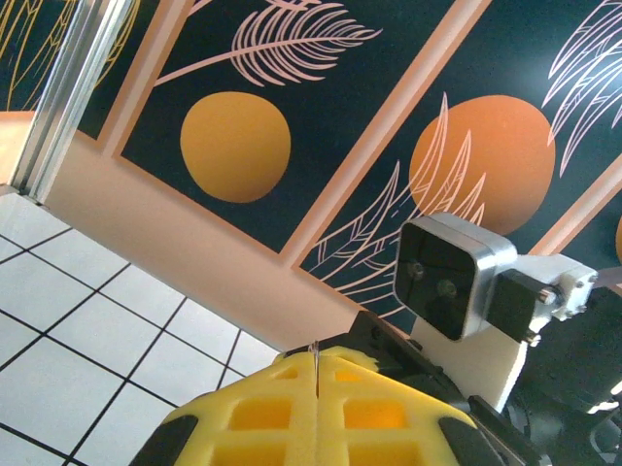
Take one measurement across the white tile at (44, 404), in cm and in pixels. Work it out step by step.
True size ≈ 9.1 cm
Endpoints: (28, 435), (73, 354)
Apparent size = √((73 − 28)² + (435 − 354)²) = 93 px
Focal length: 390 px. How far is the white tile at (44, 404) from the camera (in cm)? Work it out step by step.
Distance = focal length × true size ÷ apparent size = 390 × 9.1 ÷ 93 = 38.2 cm
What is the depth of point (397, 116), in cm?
58.9
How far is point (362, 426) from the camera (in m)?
0.07
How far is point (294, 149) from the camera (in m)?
0.61
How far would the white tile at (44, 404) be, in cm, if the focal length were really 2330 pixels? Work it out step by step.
Distance = focal length × true size ÷ apparent size = 2330 × 9.1 ÷ 93 = 228.0 cm
